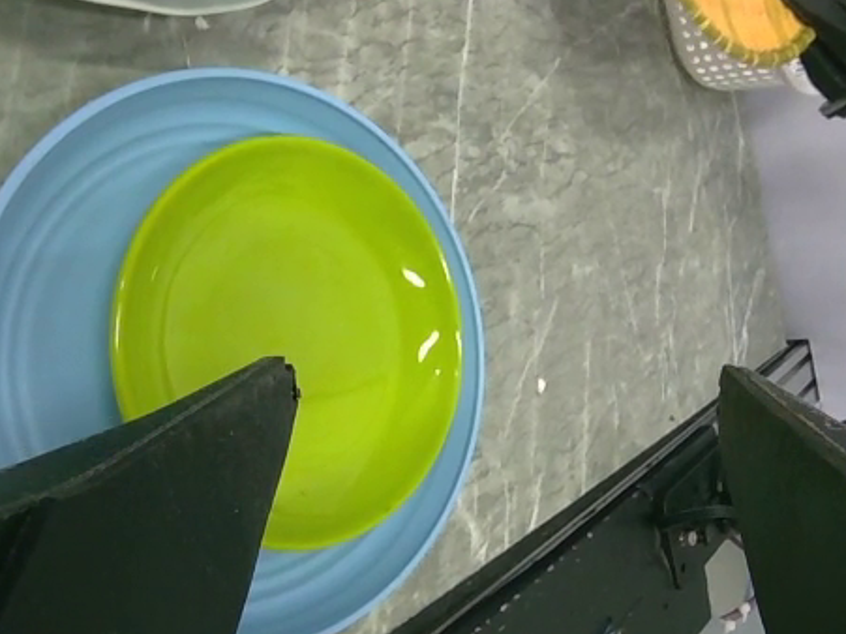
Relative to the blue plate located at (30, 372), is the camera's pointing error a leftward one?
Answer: No.
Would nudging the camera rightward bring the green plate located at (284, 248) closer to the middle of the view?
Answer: No.
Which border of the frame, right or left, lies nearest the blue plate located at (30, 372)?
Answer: Left.
